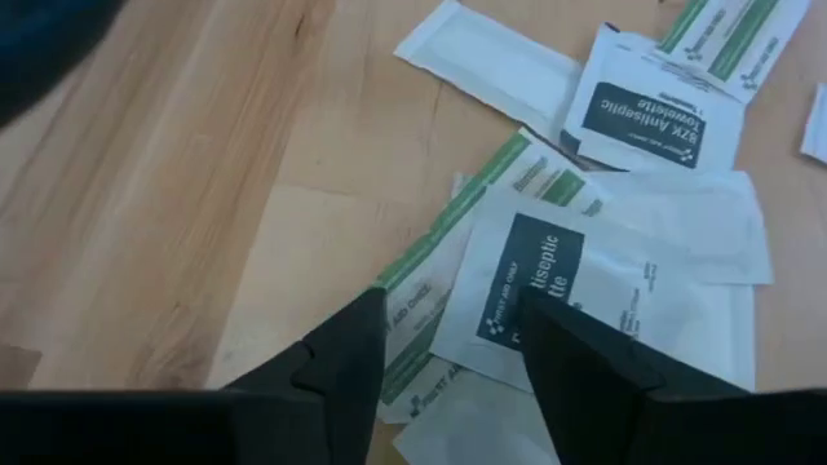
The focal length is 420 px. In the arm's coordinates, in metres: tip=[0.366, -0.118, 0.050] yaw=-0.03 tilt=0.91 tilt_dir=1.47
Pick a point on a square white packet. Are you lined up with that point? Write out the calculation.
Square white packet: at (512, 72)
Spot straight below the gripper: (452, 314)
Offset right in the picture ~ 0.022 m
Offset up in the picture ~ 0.082 m
Picture right, in the arm's axes = (cos(yaw), sin(yaw)) = (cos(-0.03), sin(-0.03)) = (1.000, -0.030)
Picture up, in the arm's axes = (-sin(yaw), cos(yaw)) = (0.030, 1.000)
Move = offset right * picture right + offset up * picture up = 0.022 * (1.000, -0.030) + 0.082 * (0.030, 1.000) = (0.024, 0.081) m
Target = tip + move = (0.366, -0.118) + (0.024, 0.081) = (0.390, -0.037) m
Length of the move = sqrt(0.024**2 + 0.081**2) = 0.084 m
Lined up (within 0.02 m)? 0.084 >= 0.02, so no
